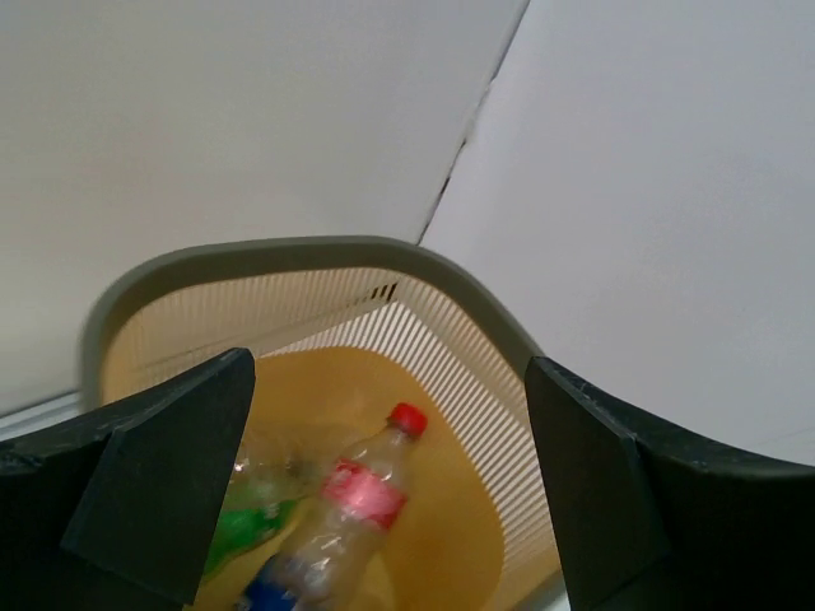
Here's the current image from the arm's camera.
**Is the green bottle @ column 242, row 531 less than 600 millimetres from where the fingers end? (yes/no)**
Yes

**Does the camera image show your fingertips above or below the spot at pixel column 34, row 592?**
The fingertips appear above the spot at pixel column 34, row 592 in the camera image.

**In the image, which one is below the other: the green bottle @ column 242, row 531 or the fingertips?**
In the image, the green bottle @ column 242, row 531 is below the fingertips.

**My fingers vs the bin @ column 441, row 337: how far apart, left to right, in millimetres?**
Around 31 millimetres to the right.

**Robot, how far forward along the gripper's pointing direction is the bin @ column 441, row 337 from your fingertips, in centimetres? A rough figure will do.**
Roughly 15 centimetres.

